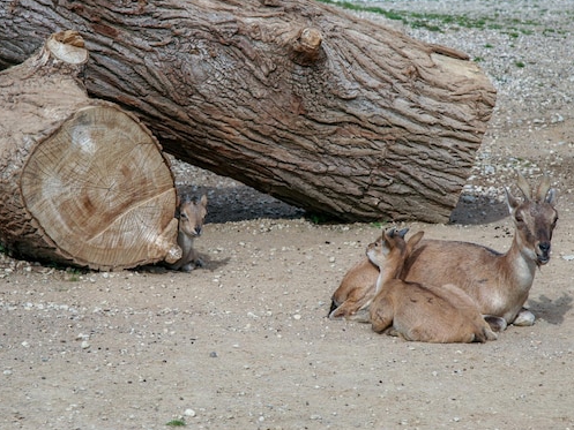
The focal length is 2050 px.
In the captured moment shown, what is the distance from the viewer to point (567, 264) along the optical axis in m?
17.9

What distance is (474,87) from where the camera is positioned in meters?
19.5

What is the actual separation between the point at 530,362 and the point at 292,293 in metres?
3.61

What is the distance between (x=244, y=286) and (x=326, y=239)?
118 inches

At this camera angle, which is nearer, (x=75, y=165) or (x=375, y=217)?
(x=75, y=165)

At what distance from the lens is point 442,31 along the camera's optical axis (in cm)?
3698

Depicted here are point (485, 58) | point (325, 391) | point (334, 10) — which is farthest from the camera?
point (485, 58)

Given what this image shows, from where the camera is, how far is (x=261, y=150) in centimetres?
1908

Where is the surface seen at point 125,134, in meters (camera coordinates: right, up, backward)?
(-1.33, 0.66, -16.80)

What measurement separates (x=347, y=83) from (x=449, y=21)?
20.6 m

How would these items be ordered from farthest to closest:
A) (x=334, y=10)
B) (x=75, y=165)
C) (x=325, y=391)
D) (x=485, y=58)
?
(x=485, y=58) → (x=334, y=10) → (x=75, y=165) → (x=325, y=391)

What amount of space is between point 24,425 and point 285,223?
9.91 meters

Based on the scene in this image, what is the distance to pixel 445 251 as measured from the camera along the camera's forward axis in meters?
16.0

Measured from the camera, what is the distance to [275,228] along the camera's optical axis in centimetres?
2056

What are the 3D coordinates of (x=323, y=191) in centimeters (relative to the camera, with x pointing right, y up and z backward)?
(36, 22, -1975)

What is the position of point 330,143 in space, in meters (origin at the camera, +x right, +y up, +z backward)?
(0.41, 0.68, -19.28)

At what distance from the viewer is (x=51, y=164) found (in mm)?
15991

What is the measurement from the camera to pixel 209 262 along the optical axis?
18782mm

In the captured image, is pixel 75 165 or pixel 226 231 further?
pixel 226 231

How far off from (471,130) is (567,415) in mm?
8008

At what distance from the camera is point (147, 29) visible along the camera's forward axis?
18.0 m

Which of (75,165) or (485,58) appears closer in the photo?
(75,165)

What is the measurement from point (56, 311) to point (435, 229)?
587cm
